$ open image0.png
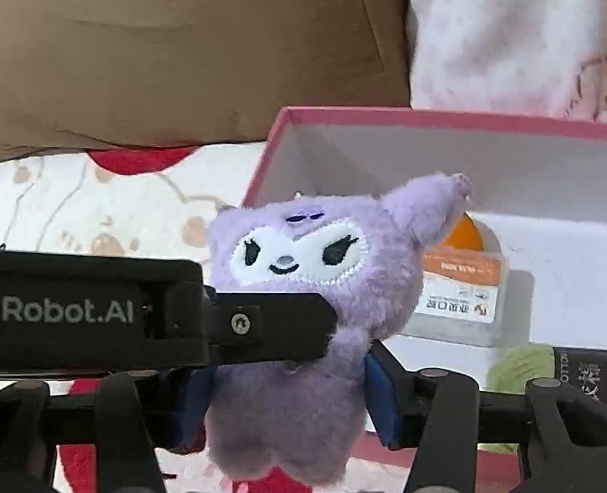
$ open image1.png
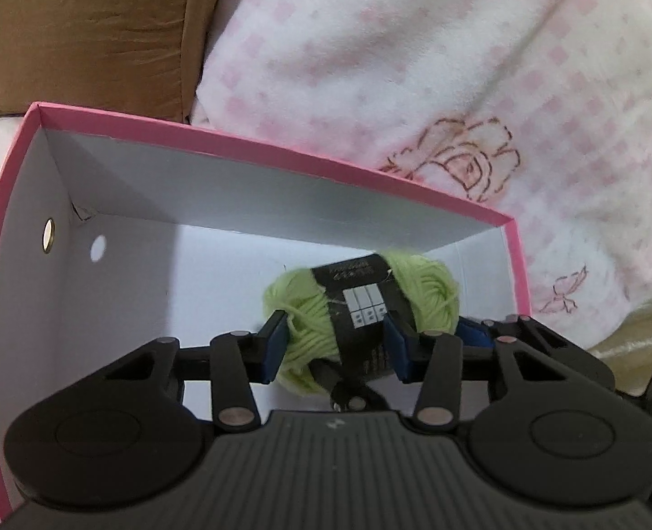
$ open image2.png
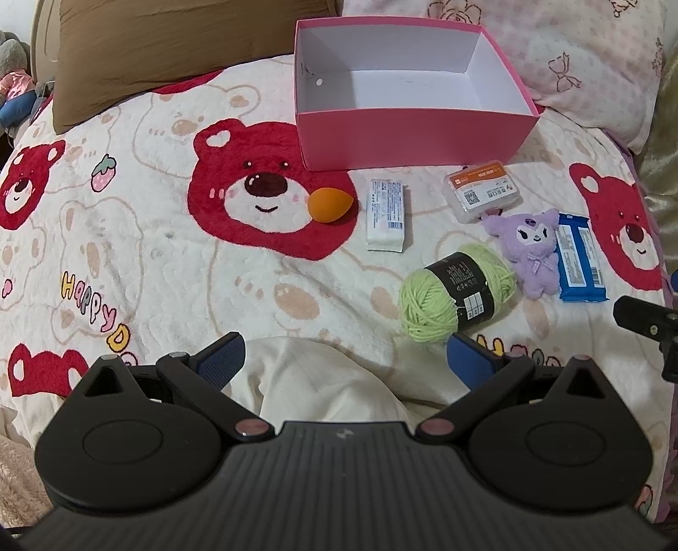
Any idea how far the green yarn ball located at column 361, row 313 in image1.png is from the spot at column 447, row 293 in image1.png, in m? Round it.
0.06 meters
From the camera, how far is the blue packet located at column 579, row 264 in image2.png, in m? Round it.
0.33 meters
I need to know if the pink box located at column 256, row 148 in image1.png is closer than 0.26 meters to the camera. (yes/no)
yes
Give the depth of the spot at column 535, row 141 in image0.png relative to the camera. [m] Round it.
0.30 meters
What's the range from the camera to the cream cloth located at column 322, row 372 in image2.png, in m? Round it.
0.27 meters
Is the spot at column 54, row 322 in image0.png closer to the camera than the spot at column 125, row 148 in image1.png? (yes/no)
yes
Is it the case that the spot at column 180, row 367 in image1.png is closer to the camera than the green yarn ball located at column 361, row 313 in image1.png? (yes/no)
yes
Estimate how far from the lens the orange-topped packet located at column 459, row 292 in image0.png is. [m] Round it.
0.32 meters
